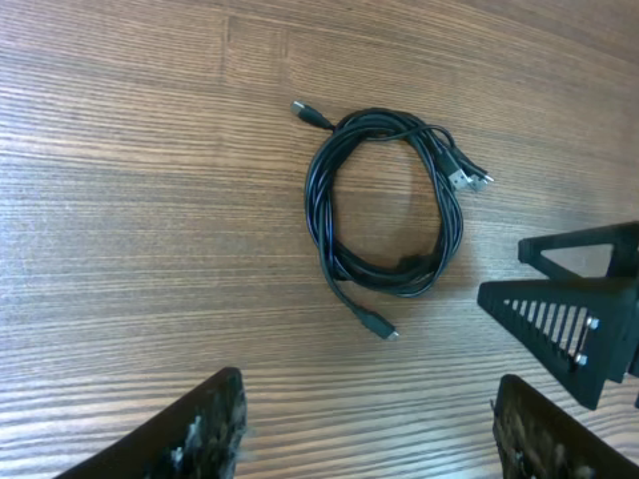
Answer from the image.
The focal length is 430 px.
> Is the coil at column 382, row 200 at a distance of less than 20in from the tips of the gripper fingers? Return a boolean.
True
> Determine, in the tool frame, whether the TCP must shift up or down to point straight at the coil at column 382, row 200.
Down
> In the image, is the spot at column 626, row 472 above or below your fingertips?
Below
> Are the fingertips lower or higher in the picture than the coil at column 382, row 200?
Lower
